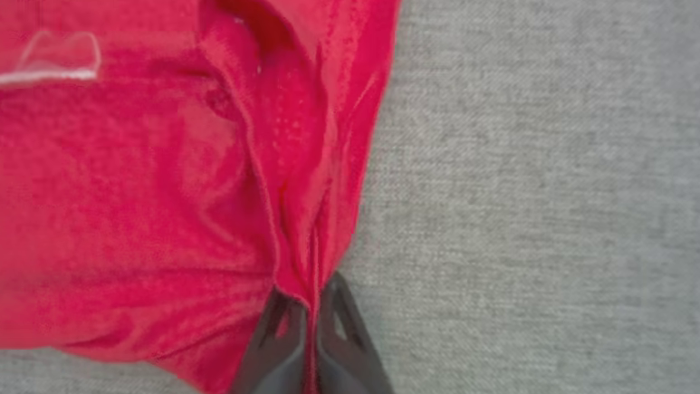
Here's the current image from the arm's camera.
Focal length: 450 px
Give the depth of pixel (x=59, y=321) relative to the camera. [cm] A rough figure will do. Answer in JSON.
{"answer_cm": 9}
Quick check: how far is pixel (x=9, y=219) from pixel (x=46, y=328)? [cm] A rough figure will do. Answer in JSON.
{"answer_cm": 3}
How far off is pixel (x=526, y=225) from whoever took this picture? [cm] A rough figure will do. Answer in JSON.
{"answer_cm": 10}
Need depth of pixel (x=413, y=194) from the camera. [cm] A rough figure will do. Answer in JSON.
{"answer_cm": 10}
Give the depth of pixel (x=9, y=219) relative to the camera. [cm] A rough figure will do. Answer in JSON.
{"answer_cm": 9}
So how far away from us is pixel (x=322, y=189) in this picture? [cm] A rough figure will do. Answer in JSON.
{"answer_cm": 10}
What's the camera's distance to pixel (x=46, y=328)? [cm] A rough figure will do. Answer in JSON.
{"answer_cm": 9}
